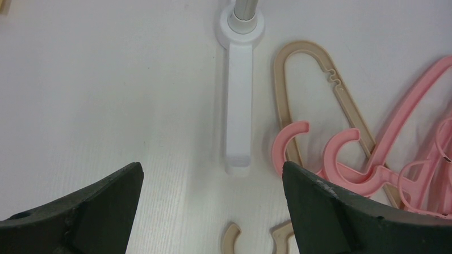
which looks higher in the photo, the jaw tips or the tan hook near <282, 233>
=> The jaw tips.
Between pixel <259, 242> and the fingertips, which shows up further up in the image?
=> The fingertips.
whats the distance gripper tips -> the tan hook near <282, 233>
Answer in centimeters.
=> 18.9 cm.
